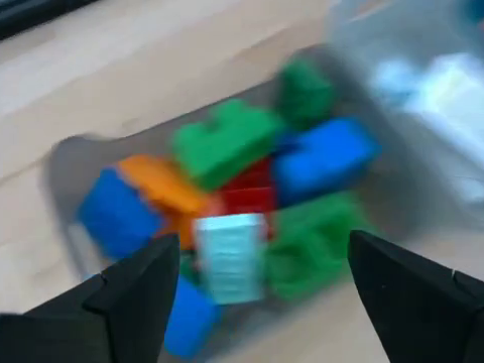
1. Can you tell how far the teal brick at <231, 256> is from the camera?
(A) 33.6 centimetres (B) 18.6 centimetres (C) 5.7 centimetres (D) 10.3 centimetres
B
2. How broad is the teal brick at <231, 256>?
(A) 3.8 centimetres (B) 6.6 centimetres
A
